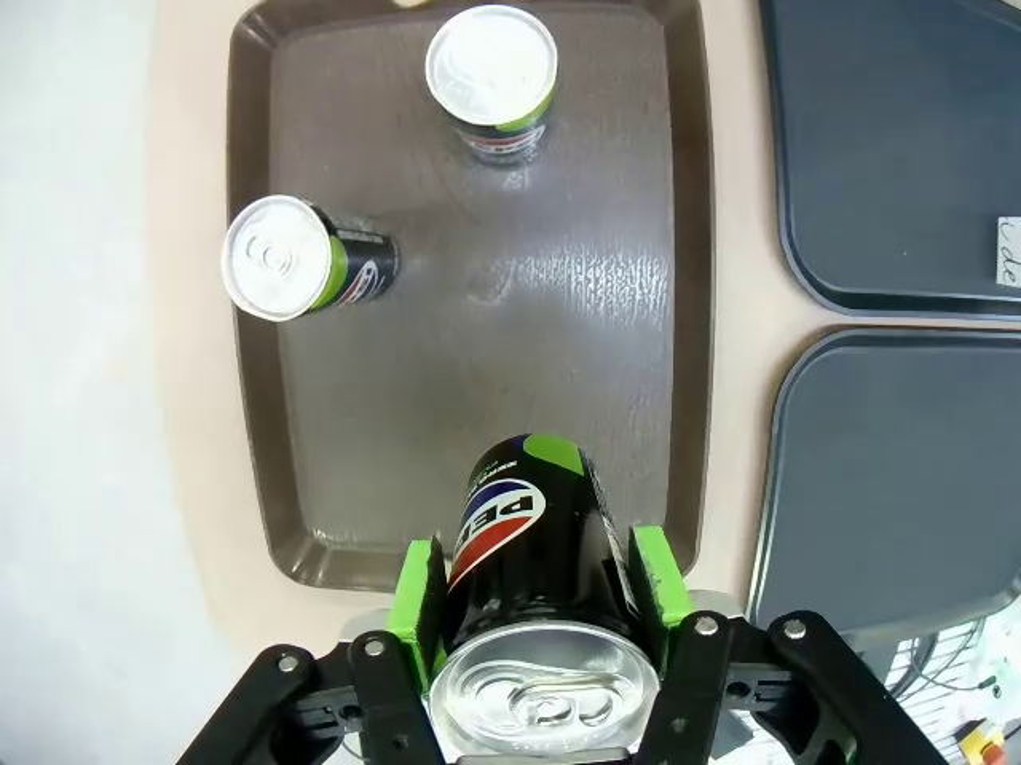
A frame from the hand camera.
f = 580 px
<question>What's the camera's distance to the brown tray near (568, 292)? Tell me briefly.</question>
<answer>Looks like 34.0 cm.</answer>
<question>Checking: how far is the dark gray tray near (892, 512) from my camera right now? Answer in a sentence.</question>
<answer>I'd say 36.9 cm.</answer>
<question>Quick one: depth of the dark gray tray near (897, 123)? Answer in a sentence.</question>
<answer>That's 30.2 cm.</answer>
